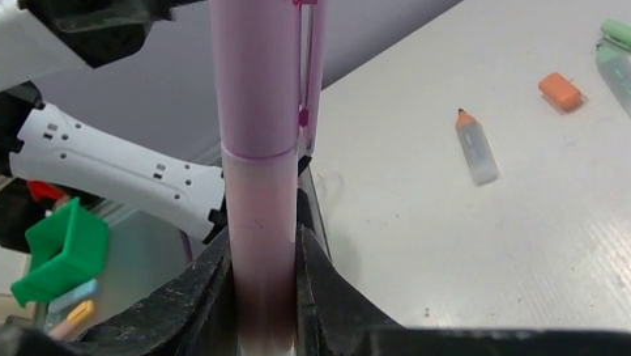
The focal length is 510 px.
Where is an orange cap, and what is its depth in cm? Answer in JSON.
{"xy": [561, 92], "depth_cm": 51.2}
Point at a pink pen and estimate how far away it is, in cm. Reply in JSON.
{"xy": [263, 217], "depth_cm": 10.9}
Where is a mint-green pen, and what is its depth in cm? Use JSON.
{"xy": [629, 89], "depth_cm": 48.1}
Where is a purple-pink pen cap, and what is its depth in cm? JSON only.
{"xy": [256, 21], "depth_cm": 8.4}
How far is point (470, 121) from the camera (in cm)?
57.6
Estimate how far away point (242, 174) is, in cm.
10.3
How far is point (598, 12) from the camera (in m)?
0.56
